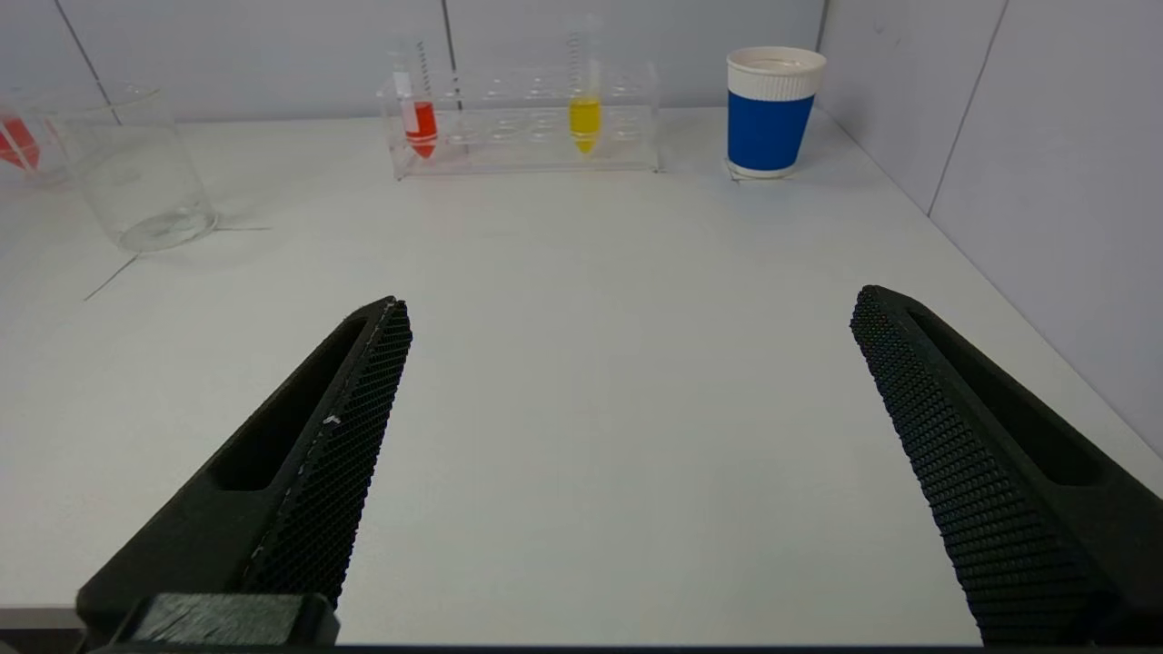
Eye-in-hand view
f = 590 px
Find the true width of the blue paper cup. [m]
0.06 m
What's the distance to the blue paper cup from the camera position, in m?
0.44 m
